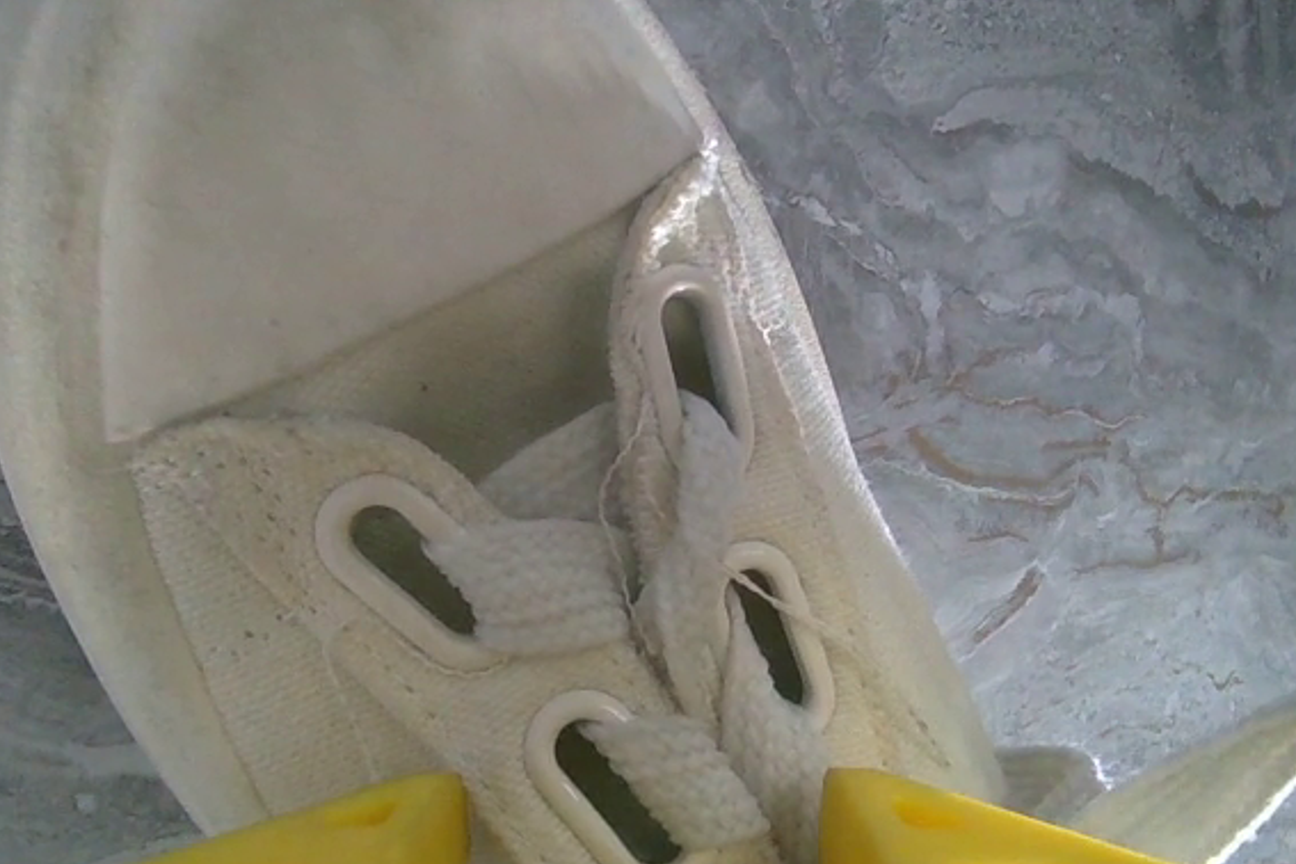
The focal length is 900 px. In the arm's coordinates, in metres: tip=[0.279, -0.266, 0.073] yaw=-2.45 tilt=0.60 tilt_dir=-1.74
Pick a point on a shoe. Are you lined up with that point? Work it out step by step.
Shoe: at (412, 396)
Spot straight below the gripper: (640, 821)
Offset right in the picture ≈ -0.020 m
Offset up in the picture ≈ 0.044 m
Picture right, in the arm's axes = (cos(yaw), sin(yaw)) = (cos(-2.45), sin(-2.45)) = (-0.770, -0.638)
Picture up, in the arm's axes = (-sin(yaw), cos(yaw)) = (0.638, -0.770)
Move = offset right * picture right + offset up * picture up = -0.020 * (-0.770, -0.638) + 0.044 * (0.638, -0.770) = (0.043, -0.021) m
Target = tip + move = (0.279, -0.266) + (0.043, -0.021) = (0.322, -0.287) m
Distance to move = sqrt(0.043^2 + (-0.021)^2) = 0.048 m
Lined up (within 0.02 m)? 0.048 >= 0.02, so no
